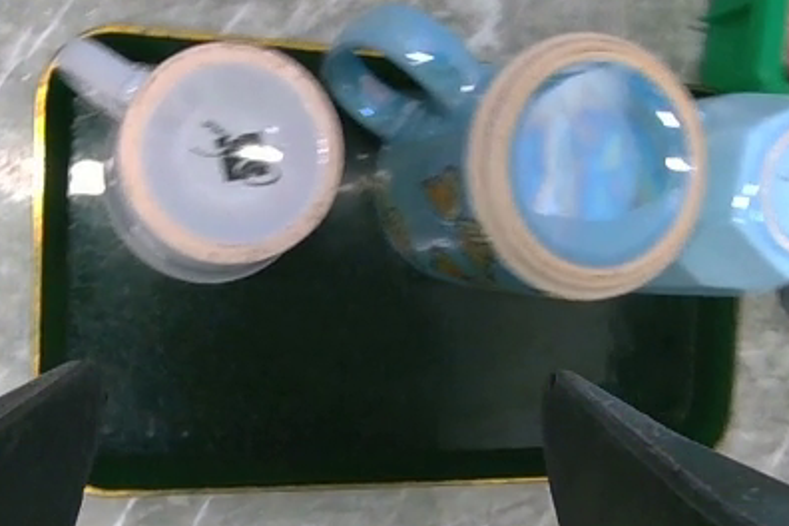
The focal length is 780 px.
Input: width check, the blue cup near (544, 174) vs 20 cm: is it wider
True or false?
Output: False.
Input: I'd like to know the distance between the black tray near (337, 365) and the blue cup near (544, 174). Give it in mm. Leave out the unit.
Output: 144
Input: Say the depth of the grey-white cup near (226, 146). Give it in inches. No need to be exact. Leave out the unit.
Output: 9
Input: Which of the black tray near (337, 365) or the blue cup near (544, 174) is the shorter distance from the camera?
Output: blue cup
